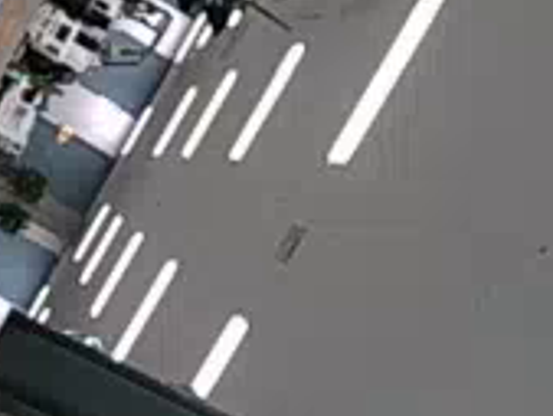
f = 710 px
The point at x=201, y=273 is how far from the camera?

561.5 cm.

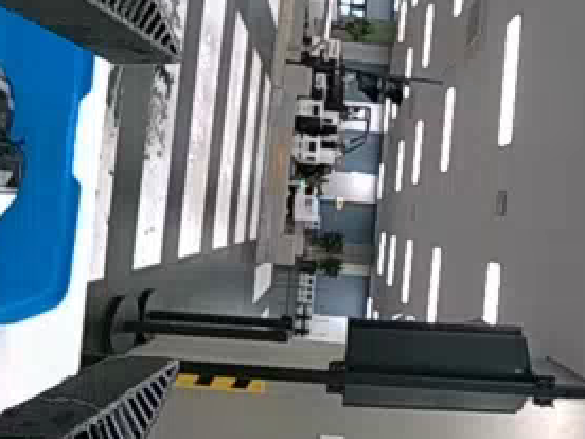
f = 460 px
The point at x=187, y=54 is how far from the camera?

305.9 cm.

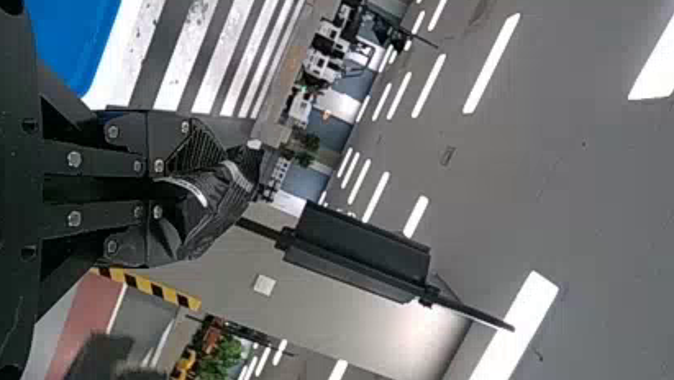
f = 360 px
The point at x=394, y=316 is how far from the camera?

249.9 cm.

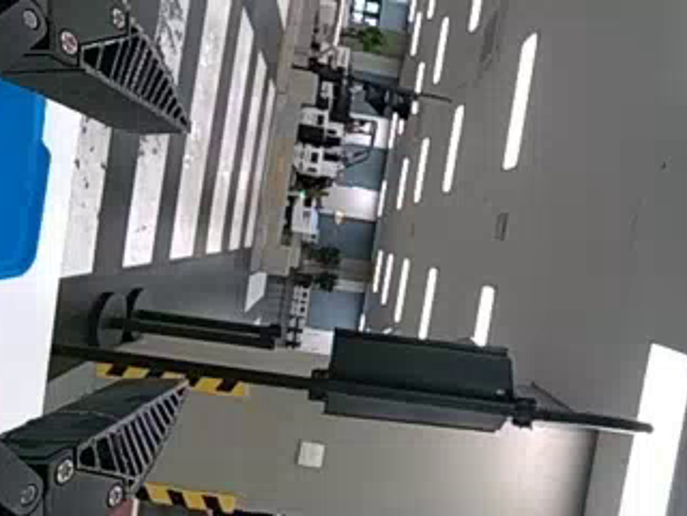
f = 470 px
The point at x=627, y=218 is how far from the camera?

246.1 cm.

